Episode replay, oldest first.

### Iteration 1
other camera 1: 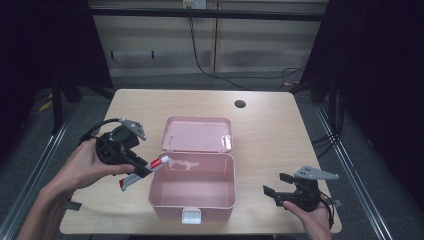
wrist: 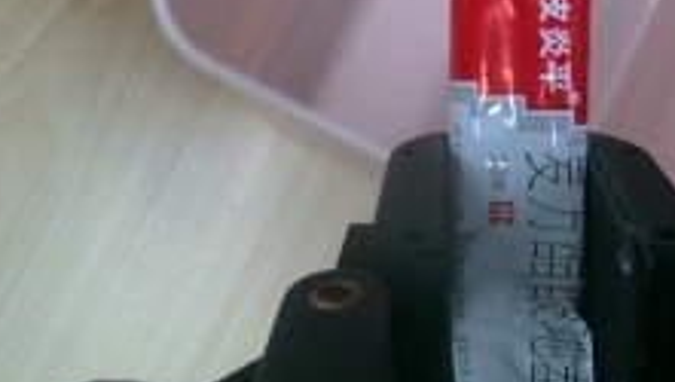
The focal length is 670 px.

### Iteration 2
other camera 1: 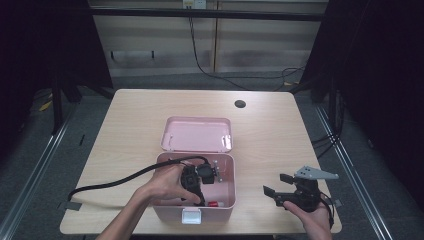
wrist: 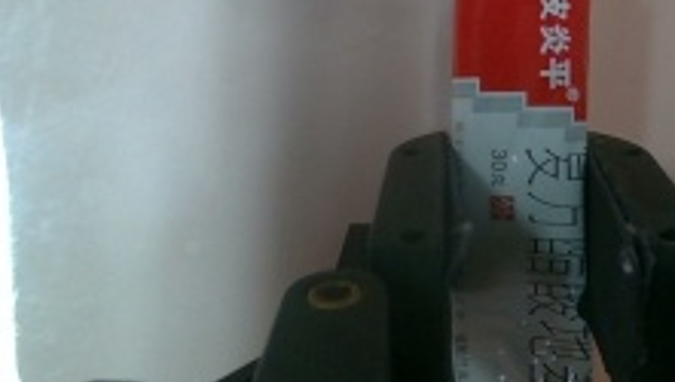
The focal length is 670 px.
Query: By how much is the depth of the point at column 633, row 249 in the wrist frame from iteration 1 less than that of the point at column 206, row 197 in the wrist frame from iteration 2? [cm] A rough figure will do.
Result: 7
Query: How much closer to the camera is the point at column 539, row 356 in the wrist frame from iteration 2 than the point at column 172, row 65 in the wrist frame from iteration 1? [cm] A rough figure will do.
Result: 20
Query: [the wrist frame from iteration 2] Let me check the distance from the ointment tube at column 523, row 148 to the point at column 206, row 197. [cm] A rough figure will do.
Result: 7
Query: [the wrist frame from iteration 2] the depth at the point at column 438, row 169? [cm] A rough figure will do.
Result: 9
